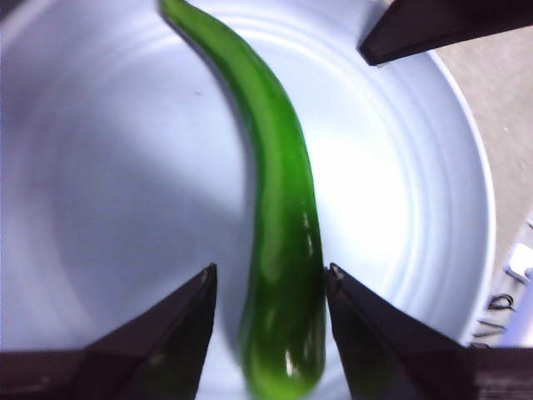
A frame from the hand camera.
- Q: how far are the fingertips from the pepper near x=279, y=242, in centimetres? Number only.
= 3
